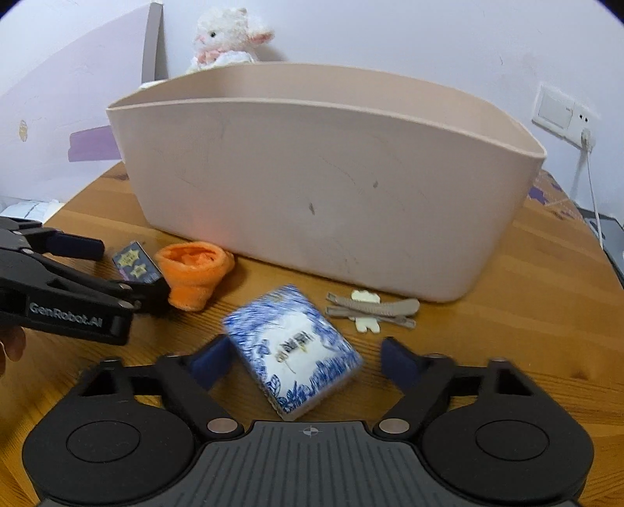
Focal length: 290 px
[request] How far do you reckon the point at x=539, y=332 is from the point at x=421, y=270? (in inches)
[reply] 4.7 in
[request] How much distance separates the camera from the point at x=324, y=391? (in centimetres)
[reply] 12.4 cm
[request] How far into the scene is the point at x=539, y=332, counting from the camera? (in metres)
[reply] 0.165 m
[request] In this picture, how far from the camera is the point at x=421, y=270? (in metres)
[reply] 0.155 m
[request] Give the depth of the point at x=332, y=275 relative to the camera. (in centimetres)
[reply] 18.2 cm
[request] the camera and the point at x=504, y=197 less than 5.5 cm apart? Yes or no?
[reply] no
